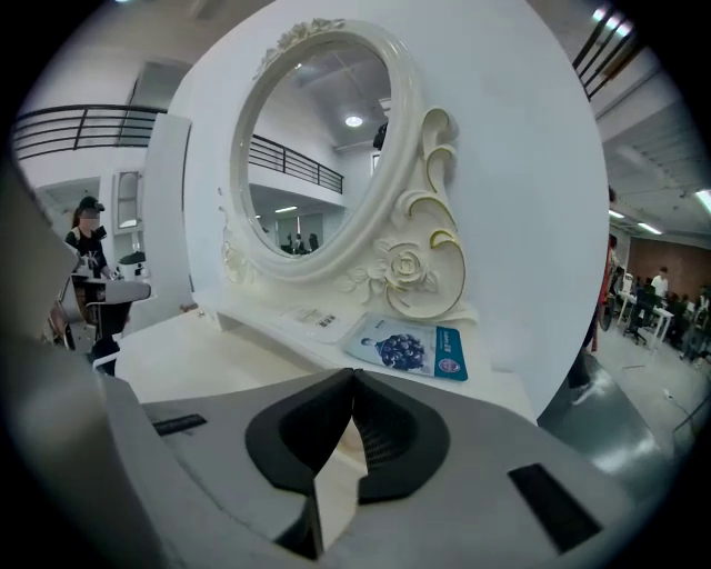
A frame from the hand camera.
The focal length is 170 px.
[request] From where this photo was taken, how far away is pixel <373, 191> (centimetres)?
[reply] I'd estimate 21.9 centimetres.
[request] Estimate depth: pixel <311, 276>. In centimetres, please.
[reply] 30.9 centimetres from the camera.
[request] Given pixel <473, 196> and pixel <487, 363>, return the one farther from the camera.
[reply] Pixel <473, 196>.
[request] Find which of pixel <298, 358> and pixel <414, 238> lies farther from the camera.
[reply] pixel <298, 358>
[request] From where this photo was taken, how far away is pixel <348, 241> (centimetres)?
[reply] Roughly 25.7 centimetres from the viewpoint.
